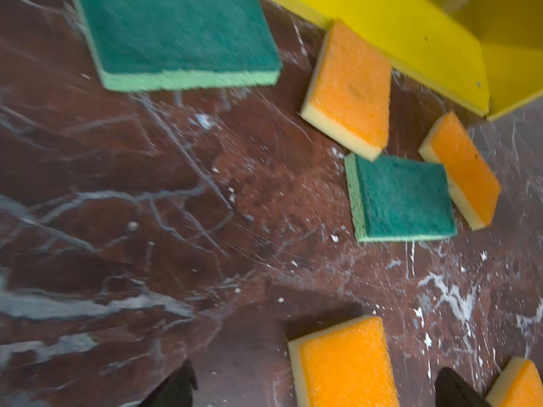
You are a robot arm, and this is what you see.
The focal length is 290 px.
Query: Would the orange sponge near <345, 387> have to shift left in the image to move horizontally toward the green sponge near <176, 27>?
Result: yes
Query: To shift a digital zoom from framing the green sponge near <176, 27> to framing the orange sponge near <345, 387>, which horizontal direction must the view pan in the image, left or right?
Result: right
